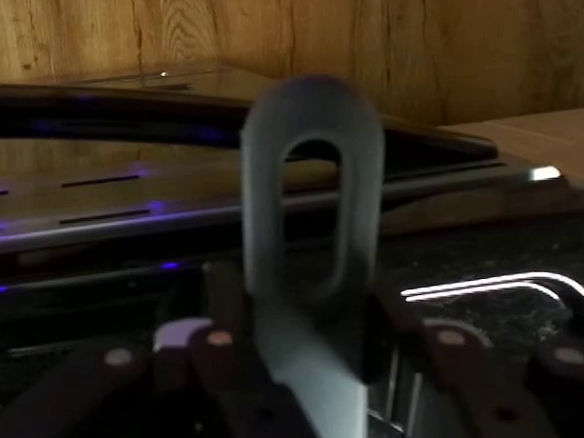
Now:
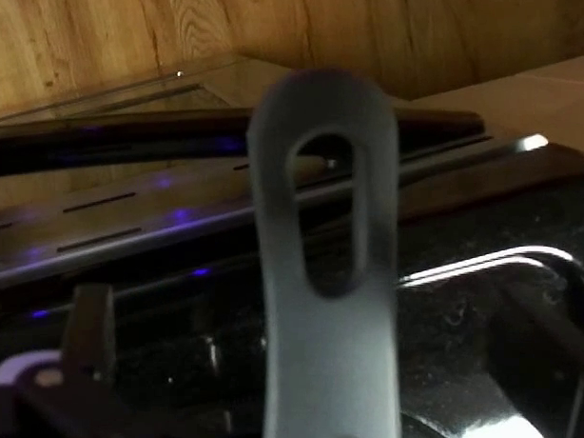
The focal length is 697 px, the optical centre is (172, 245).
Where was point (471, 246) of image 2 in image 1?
[490, 265]
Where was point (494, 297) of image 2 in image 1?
[499, 320]
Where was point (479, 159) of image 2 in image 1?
[487, 183]
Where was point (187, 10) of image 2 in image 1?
[176, 13]
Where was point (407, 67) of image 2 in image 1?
[382, 100]
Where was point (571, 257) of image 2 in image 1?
[581, 288]
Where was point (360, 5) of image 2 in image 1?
[344, 33]
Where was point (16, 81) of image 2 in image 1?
out of view
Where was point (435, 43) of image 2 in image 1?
[411, 80]
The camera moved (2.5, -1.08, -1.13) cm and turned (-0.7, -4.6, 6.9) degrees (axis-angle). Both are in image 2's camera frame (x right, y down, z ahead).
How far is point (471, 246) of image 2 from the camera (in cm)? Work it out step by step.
Same point in image 1: (490, 265)
Lens distortion: small
Corrected for the turn = (490, 265) rotated by (0.7, 4.6, -6.9) degrees = (560, 214)
Shift in x = 560 - 471 = 89 px
Pixels from centre = 560 - 172 = 388 px
Depth = (focal length * move right - pixels from centre * move ahead) / shift = (697 * 2.5 - 388 * (-1.13)) / 89 = (1742.5 - (-438.44)) / 89 = 2180.94 / 89 = 24.5 cm
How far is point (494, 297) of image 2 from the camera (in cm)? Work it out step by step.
Same point in image 1: (499, 320)
Lens distortion: small
Corrected for the turn = (499, 320) rotated by (0.7, 4.6, -6.9) degrees = (576, 270)
Shift in x = 576 - 494 = 82 px
Pixels from centre = 576 - 172 = 404 px
Depth = (focal length * move right - pixels from centre * move ahead) / shift = (697 * 2.5 - 404 * (-1.13)) / 82 = (1742.5 - (-456.52)) / 82 = 2199.02 / 82 = 26.8 cm
